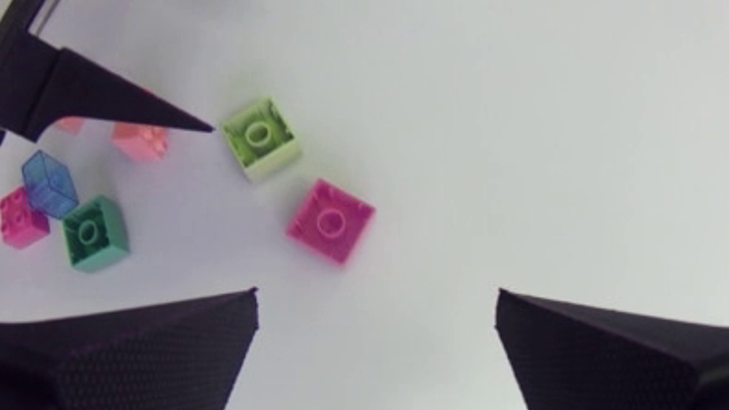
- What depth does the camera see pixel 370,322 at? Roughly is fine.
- 20 centimetres.
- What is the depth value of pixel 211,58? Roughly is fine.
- 25 centimetres.
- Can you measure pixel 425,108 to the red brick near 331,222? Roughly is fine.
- 9 centimetres.
